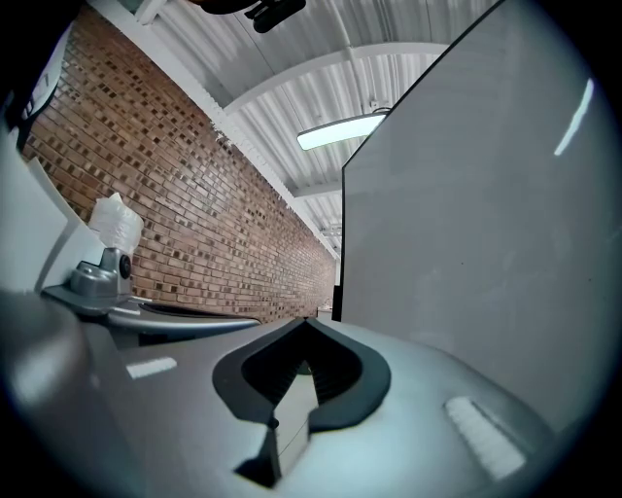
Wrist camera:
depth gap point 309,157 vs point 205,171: 96 centimeters
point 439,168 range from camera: 23 centimeters
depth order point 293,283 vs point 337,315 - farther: Point 293,283
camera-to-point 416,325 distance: 23 centimeters
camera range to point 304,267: 279 centimeters
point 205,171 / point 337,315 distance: 144 centimeters
